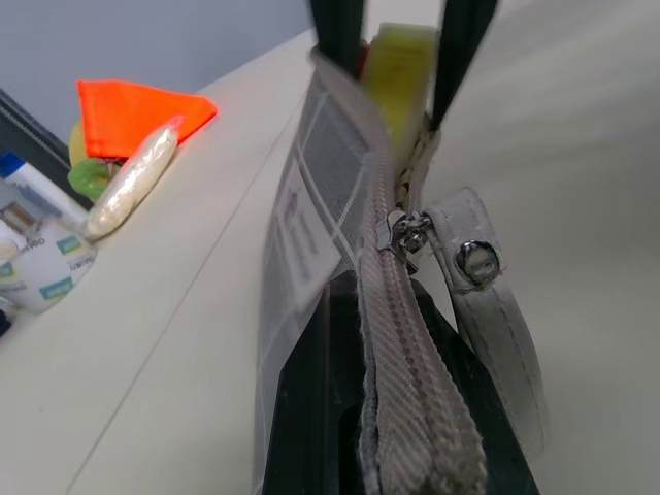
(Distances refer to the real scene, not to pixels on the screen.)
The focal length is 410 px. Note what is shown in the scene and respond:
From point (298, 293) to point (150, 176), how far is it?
45.0 centimetres

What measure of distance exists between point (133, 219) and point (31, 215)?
0.461 feet

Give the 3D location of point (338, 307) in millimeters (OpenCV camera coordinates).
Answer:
(2, 11, 76)

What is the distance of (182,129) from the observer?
1.936 ft

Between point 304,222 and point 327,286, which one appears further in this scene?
point 304,222

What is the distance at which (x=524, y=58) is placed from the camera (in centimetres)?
24.9

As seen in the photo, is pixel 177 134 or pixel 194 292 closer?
pixel 194 292

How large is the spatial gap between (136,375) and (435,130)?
8.89 inches

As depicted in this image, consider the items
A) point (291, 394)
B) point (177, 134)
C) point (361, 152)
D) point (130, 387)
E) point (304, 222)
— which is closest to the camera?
point (291, 394)

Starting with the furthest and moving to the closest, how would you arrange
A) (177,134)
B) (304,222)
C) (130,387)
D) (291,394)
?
(177,134)
(130,387)
(304,222)
(291,394)

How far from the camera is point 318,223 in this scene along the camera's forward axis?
0.426 feet

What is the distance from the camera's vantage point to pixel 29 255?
400mm

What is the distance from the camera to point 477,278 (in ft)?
0.219

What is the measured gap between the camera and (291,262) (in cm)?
14.6

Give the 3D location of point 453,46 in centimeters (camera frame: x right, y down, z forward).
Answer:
(3.6, -5.9, 11.8)

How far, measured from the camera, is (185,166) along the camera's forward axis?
0.510m

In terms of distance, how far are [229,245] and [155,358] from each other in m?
0.091

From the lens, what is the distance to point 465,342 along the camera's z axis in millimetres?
72

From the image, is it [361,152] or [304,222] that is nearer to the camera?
[361,152]

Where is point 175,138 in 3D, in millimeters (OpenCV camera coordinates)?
(-209, -150, 554)

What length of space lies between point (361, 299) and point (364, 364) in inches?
0.47

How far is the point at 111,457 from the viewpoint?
0.210m
